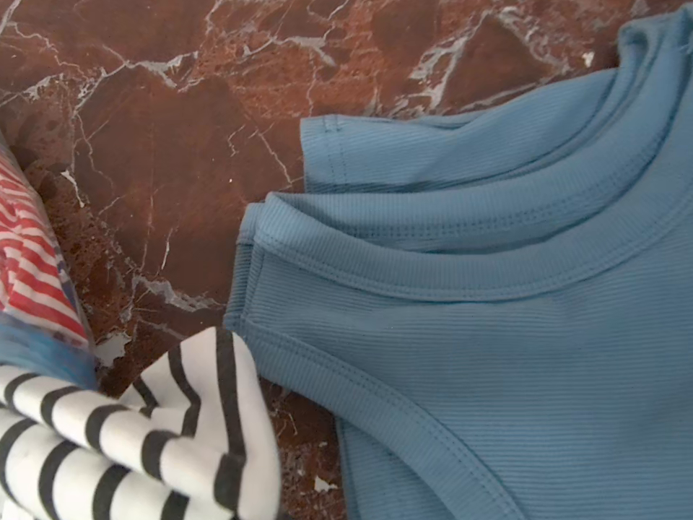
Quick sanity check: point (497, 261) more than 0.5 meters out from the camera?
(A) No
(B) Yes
A
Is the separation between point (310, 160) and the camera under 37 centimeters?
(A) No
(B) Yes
B
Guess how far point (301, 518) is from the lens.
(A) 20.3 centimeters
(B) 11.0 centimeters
A
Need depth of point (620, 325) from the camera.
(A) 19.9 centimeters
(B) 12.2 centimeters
A
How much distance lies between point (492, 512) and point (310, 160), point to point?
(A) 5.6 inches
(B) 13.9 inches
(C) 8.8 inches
A
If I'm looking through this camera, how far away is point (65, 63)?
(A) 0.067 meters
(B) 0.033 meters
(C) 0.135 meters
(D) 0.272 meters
D
